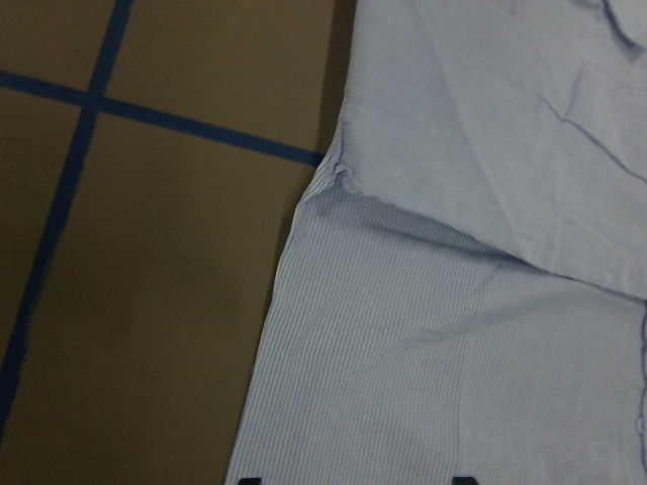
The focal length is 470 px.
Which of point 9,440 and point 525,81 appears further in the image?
point 525,81

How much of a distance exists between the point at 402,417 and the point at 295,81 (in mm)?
219

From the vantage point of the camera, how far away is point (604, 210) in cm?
34.3

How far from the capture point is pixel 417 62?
1.041 ft

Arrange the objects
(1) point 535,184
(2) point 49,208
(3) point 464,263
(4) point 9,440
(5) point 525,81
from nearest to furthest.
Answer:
(4) point 9,440 → (2) point 49,208 → (3) point 464,263 → (1) point 535,184 → (5) point 525,81

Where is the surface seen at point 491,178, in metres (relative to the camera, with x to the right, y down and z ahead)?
(0.114, -0.046, 0.320)

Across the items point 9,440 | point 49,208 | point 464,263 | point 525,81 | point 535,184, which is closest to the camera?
point 9,440

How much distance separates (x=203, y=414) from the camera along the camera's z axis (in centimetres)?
25.0

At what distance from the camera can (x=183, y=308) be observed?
0.848 ft

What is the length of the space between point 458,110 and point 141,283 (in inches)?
9.24

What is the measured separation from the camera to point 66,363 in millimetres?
239

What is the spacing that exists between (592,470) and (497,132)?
23.2 cm

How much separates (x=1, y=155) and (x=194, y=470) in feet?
0.641

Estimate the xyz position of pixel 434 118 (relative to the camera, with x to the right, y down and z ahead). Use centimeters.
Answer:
(7.3, -8.4, 31.3)

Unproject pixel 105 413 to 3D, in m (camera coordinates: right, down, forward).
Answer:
(-0.111, 0.086, 0.239)

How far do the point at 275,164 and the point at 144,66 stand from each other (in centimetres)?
9.7

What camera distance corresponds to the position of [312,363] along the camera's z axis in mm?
269

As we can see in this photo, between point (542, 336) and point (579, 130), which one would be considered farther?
point (579, 130)

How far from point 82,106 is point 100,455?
188mm

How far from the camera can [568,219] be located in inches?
13.06

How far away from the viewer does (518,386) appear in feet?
0.976

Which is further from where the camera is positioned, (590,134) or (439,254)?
(590,134)

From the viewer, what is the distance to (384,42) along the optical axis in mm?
311
